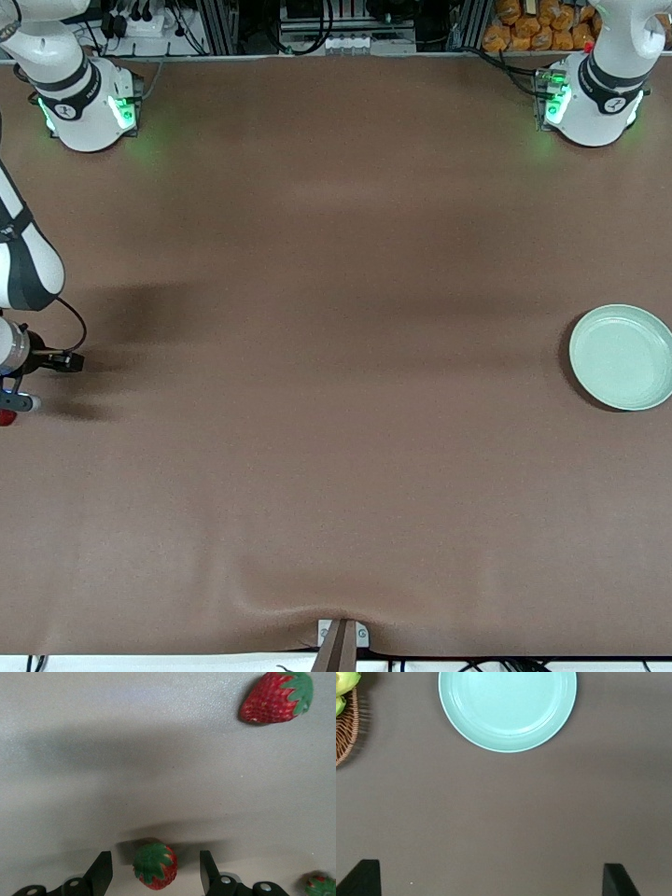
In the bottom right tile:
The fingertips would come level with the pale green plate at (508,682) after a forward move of 410mm.
